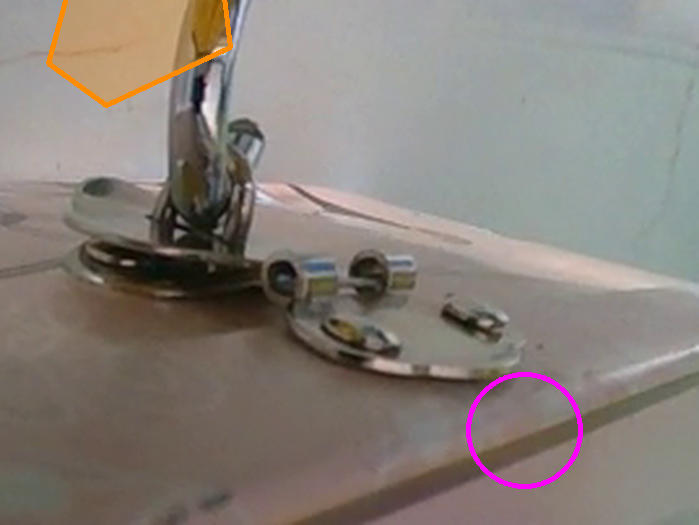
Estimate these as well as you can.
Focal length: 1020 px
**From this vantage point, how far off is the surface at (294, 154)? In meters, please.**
Seen from the camera, the surface at (294, 154) lies at a depth of 0.179 meters.

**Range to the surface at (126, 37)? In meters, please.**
The estimated depth of the surface at (126, 37) from the camera is 0.140 meters.

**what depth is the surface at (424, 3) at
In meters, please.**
Relative to the camera, the surface at (424, 3) sits at a depth of 0.203 meters.

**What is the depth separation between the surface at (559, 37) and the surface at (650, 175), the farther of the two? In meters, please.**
The surface at (650, 175) sits deeper in the scene than the surface at (559, 37), by 0.086 meters.

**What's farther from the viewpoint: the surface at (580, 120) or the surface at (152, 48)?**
Looking at the surface at (580, 120) and the surface at (152, 48), the one further back is the surface at (580, 120).

